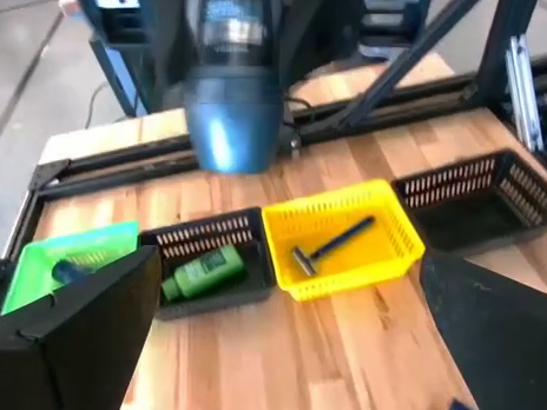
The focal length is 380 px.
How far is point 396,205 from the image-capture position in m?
0.437

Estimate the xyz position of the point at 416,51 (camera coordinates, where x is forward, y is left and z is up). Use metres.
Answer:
(0.517, -0.191, 0.206)

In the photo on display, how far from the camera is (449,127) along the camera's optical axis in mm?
588

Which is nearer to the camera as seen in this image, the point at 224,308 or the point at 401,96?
the point at 224,308

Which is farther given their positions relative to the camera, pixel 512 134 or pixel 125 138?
pixel 125 138

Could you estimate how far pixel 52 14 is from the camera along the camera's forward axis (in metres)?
3.712

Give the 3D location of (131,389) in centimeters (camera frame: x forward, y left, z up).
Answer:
(39.5, 15.0, -19.5)

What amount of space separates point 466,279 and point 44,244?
512 millimetres

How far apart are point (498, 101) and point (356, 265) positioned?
0.364 meters

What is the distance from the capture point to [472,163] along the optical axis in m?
0.477

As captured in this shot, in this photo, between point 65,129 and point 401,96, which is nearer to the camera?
point 401,96

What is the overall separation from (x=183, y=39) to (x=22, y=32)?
439.0 centimetres

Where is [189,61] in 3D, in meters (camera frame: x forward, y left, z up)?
(0.156, 0.035, 0.059)

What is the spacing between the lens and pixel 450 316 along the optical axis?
0.095 meters

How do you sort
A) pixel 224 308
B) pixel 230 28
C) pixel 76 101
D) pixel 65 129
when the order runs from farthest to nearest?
1. pixel 76 101
2. pixel 65 129
3. pixel 224 308
4. pixel 230 28

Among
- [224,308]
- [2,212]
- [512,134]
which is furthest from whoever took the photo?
[2,212]

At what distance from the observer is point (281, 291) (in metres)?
0.447

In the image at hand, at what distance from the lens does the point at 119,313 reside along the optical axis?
0.080 meters

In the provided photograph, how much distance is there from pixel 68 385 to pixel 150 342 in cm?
39.9

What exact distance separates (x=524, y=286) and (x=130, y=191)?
0.585m

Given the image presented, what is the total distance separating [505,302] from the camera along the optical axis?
77 millimetres

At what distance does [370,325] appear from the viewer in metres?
0.407

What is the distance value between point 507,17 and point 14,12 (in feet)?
16.203
